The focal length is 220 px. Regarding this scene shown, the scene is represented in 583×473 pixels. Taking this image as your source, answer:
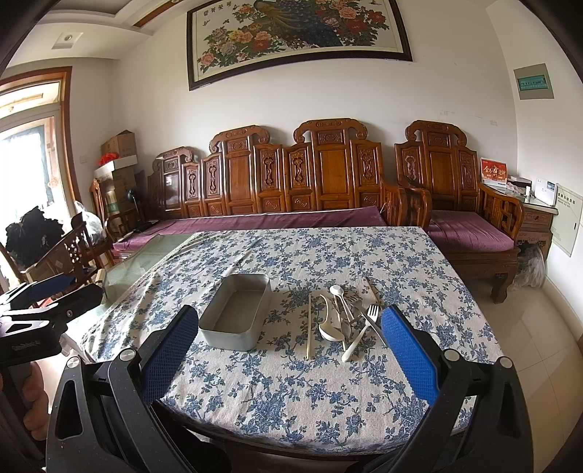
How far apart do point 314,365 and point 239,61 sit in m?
1.969

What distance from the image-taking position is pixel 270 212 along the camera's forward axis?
1634 millimetres

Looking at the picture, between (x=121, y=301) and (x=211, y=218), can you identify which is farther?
(x=211, y=218)

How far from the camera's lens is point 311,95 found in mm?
1362

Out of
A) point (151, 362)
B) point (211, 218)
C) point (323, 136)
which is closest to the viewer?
point (151, 362)

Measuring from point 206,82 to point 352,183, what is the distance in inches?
57.68

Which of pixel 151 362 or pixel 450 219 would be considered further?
pixel 450 219

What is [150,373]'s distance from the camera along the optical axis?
65 millimetres

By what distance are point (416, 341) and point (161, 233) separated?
180.5 cm

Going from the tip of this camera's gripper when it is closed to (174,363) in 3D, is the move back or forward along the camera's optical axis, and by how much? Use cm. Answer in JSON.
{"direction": "back", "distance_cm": 4.6}

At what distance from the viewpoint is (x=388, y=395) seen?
0.280 metres

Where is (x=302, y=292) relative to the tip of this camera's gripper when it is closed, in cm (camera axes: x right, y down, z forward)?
(3.2, 8.5, 44.3)

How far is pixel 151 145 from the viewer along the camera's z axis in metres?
1.769

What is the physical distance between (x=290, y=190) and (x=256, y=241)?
788 millimetres

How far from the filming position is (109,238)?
1.515 m

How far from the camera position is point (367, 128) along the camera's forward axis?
1.377 meters

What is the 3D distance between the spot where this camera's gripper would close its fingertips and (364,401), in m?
0.287

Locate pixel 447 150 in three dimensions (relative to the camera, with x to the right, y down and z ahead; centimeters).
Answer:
(113.2, -69.0, 121.9)

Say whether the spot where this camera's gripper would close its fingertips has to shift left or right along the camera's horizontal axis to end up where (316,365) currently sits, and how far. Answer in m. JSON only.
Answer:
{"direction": "right", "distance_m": 0.047}

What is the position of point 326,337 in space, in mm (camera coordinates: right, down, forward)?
(68, 173, 394)

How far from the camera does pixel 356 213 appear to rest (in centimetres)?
137.4

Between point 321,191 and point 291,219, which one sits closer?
point 291,219

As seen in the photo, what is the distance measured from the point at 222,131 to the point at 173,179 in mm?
650

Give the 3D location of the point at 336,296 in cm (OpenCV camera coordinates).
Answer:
(11.5, 12.5, 53.7)

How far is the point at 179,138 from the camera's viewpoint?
1690mm

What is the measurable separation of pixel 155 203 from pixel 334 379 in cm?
220.8

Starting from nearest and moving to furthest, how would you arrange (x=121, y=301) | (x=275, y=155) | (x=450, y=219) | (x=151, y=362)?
(x=151, y=362) → (x=121, y=301) → (x=450, y=219) → (x=275, y=155)
